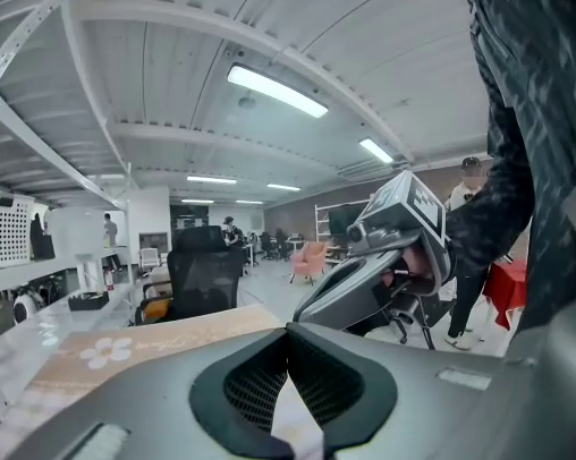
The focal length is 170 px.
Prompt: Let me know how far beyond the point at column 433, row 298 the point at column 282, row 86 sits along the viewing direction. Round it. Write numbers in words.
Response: one hundred thirty-one centimetres

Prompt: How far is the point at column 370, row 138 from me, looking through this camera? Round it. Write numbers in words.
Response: two hundred fifty-three centimetres

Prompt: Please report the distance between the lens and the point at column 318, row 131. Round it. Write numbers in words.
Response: two hundred ninety-nine centimetres

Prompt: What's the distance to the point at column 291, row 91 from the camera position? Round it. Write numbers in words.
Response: one hundred fifty-two centimetres

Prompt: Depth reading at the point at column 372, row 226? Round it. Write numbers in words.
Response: eighteen centimetres

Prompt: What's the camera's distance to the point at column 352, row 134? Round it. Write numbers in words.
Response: three hundred two centimetres

